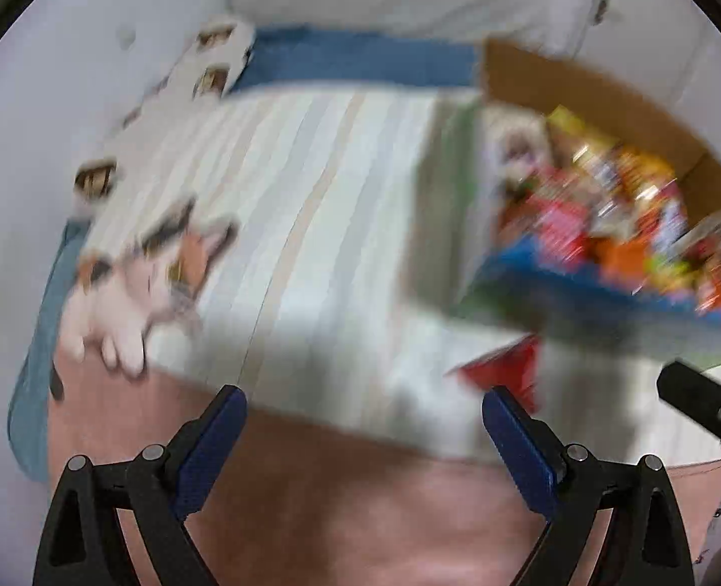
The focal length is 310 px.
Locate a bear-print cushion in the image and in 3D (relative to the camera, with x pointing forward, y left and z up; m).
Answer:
(209, 53), at (0.789, 0.561, 0.894)

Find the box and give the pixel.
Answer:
[592, 93]

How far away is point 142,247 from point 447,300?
10.34 inches

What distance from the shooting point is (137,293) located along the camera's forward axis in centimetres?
20.5

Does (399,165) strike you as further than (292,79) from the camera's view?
No

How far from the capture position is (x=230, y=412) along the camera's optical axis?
0.312 ft

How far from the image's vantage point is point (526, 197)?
0.215 m

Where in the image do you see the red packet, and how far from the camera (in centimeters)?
(504, 372), 19.4 centimeters

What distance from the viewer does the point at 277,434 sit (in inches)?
7.52

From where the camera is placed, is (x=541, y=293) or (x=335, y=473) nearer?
(x=541, y=293)

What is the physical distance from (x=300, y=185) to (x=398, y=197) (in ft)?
0.273

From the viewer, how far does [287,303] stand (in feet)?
0.672

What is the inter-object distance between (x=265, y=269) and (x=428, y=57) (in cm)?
118.8

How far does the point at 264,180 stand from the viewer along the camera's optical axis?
250 millimetres

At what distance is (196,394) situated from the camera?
183mm

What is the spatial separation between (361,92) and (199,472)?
0.344 meters

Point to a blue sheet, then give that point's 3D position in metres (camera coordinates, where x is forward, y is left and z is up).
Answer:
(361, 60), at (0.913, -0.002, 0.863)

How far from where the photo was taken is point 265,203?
239mm

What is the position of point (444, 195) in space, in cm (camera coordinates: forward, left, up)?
(24.5, -7.0, 8.2)

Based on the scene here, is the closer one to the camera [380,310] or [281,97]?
[380,310]

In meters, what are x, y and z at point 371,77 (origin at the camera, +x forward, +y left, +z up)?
(0.866, -0.036, 0.733)
